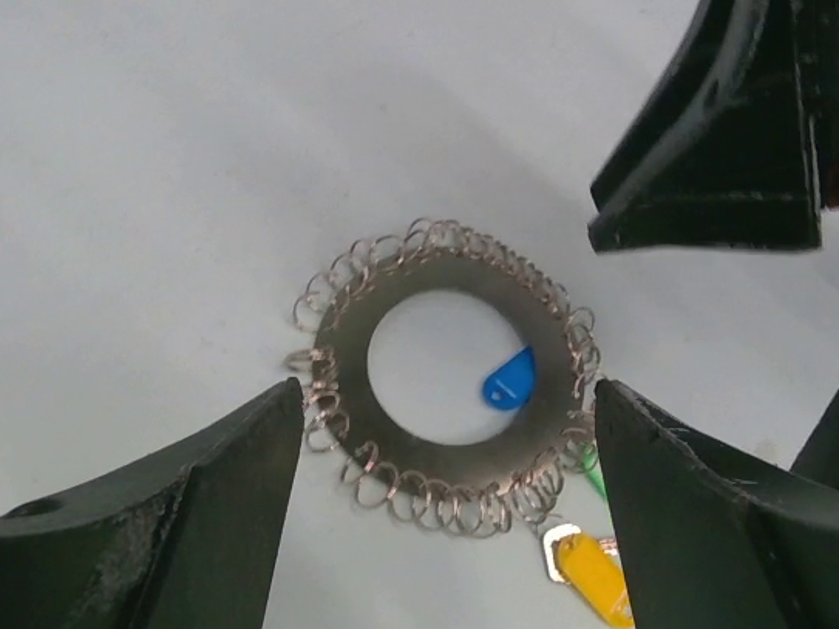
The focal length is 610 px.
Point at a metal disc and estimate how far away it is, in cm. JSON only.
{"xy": [487, 462], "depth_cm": 29.4}
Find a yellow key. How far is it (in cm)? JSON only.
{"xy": [587, 564], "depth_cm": 27.9}
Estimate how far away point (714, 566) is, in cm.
8.3
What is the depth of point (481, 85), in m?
0.420
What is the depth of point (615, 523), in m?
0.133
